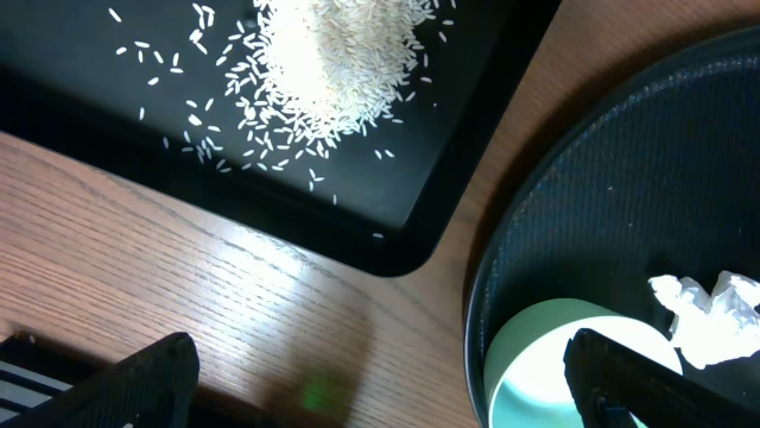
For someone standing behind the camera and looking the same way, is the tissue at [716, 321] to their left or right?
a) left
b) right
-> b
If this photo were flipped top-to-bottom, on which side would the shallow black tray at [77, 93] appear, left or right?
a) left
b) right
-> a
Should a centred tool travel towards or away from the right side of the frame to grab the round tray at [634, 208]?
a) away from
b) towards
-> b
